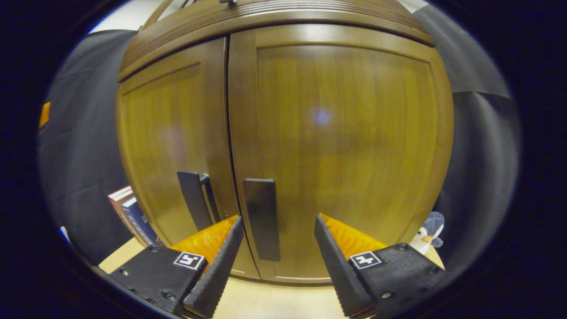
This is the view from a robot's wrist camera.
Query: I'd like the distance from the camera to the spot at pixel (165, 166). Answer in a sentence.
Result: Looking through the camera, the spot at pixel (165, 166) is about 19.1 cm away.
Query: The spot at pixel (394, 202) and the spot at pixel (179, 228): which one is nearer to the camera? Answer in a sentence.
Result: In the depth comparison of the spot at pixel (394, 202) and the spot at pixel (179, 228), the closer one is the spot at pixel (394, 202).
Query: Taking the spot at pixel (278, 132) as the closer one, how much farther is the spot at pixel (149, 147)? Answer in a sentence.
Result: The extra depth of the spot at pixel (149, 147) over the spot at pixel (278, 132) is 3.1 cm.
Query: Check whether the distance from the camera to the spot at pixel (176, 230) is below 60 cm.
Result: Yes
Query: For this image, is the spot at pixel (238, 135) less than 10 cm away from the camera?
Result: No
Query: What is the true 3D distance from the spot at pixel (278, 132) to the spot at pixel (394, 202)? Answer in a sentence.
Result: Going straight from the spot at pixel (278, 132) to the spot at pixel (394, 202) covers 17.2 cm.
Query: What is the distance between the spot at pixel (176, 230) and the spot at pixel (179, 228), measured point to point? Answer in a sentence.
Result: The segment joining the spot at pixel (176, 230) and the spot at pixel (179, 228) has a length of 2.0 cm.
